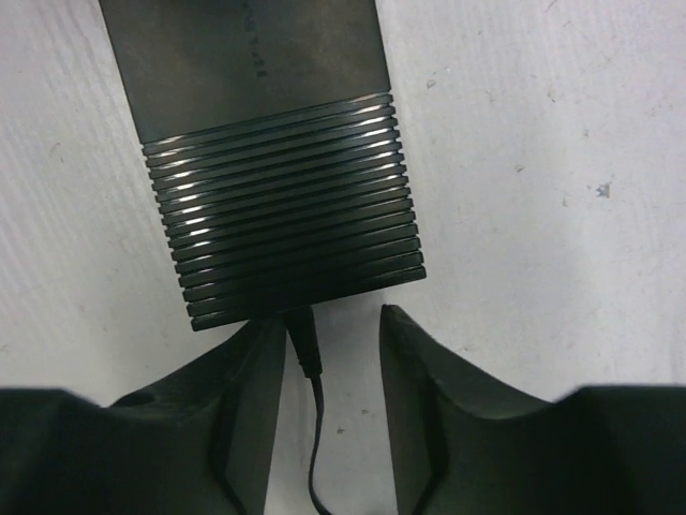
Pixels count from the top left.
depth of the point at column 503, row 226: 15.5 centimeters
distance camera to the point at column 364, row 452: 16.6 centimeters
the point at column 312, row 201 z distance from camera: 12.2 centimeters
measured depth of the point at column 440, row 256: 15.5 centimeters
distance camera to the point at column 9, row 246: 14.1 centimeters
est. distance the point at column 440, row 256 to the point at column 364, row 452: 7.5 centimeters
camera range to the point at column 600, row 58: 14.7 centimeters
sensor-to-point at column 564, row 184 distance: 15.4 centimeters
